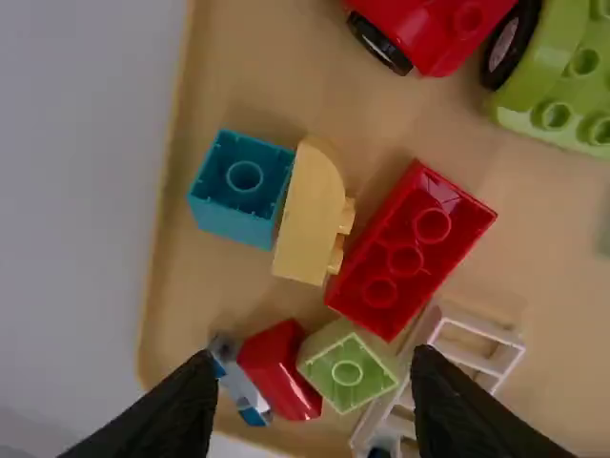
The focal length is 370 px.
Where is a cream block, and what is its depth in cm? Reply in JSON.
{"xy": [307, 219], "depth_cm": 13.0}
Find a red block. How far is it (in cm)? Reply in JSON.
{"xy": [410, 252], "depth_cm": 14.2}
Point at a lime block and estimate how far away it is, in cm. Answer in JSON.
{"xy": [348, 366], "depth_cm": 16.2}
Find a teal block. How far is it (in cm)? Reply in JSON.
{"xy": [230, 222], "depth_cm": 13.9}
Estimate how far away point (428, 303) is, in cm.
16.6
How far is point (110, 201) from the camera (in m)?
0.174
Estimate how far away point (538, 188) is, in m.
0.148
